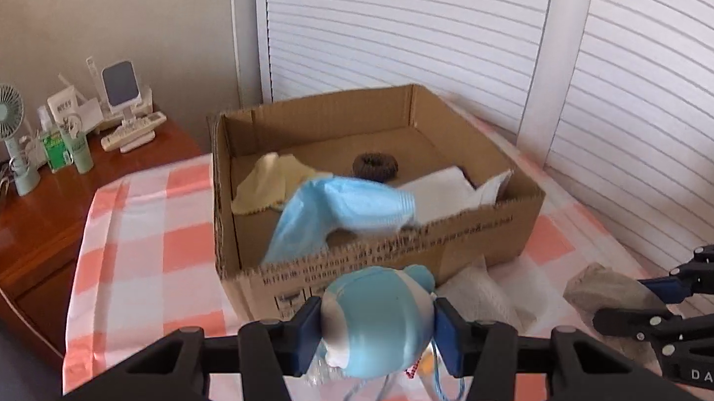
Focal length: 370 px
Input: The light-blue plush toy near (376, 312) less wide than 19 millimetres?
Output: no
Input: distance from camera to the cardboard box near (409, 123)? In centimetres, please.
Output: 48 centimetres
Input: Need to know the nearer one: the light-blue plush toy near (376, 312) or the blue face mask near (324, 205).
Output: the light-blue plush toy
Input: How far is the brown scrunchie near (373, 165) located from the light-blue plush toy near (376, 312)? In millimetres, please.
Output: 273 millimetres
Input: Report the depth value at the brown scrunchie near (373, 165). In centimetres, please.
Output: 38 centimetres
